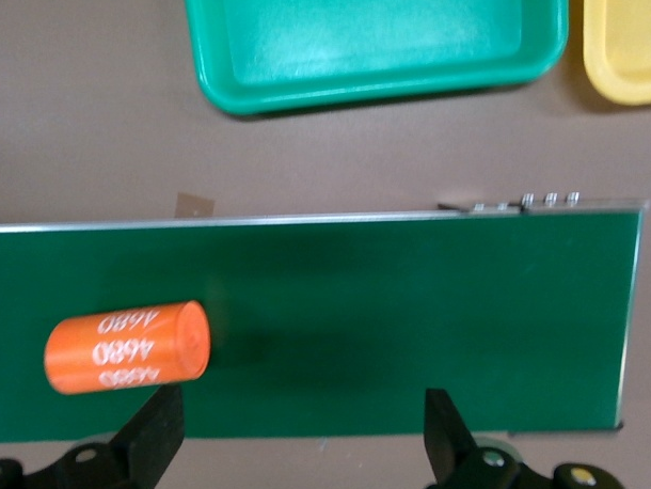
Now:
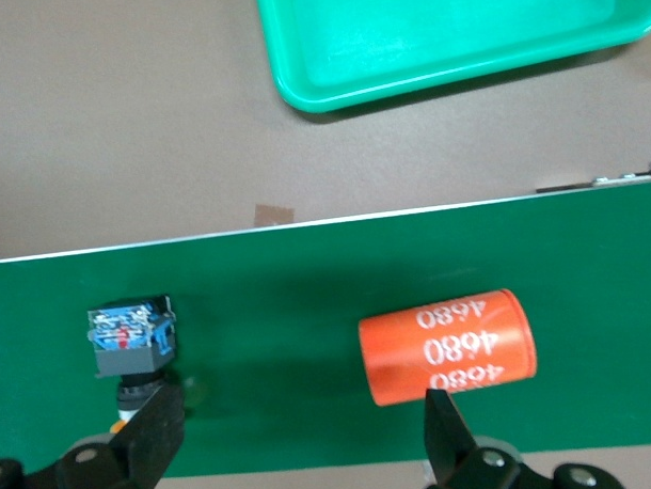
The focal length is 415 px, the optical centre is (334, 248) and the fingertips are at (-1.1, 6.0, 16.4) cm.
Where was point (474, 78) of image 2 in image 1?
[388, 97]
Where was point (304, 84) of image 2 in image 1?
[228, 84]
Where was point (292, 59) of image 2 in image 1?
[218, 58]
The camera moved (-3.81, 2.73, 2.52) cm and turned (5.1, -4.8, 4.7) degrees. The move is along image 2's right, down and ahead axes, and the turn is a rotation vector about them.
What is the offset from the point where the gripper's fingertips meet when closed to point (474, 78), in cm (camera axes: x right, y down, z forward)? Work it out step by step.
Same point in image 1: (388, 97)
Lens distortion: small
Without the rotation = (388, 97) rotated by (-5.1, 4.8, -4.7) degrees = (411, 131)
Shift in x = 411 - 474 = -63 px
Pixels from centre = 411 - 334 = 77 px
Depth = (focal length * move right - pixels from centre * move ahead) / shift = (415 * (-3.81) - 77 * 2.52) / (-63) = (-1581.15 - 194.04) / (-63) = -1775.19 / (-63) = 28.2 cm
Right of the camera ≈ 9.6 cm
Down from the camera ≈ -11.6 cm
From the fingertips = (right, down, depth) - fingertips = (9.6, -11.6, 28.2) - (-1.1, 6.0, 16.4) = (10.7, -17.6, 11.8) cm
Between the fingers? no
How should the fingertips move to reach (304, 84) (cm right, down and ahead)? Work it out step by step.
Same point in image 1: (228, 84)
Lens distortion: small
Without the rotation = (228, 84) rotated by (-5.1, 4.8, -4.7) degrees = (256, 135)
Shift in y = 135 - 84 = 51 px
Pixels from centre = 135 - 248 = -113 px
Depth = (focal length * move down - pixels from centre * move ahead) / shift = (415 * 2.73 - (-113) * 2.52) / 51 = (1132.95 - (-284.76)) / 51 = 1417.71 / 51 = 27.8 cm
Right of the camera = (x - centre x) * depth / focal length = (304 - 334) * 27.8 / 415 = -2.0 cm
Down from the camera = (y - centre y) * depth / focal length = (84 - 248) * 27.8 / 415 = -11.0 cm
From the fingertips = (right, down, depth) - fingertips = (-2.0, -11.0, 27.8) - (-1.1, 6.0, 16.4) = (-0.9, -17.0, 11.4) cm
Between the fingers? no
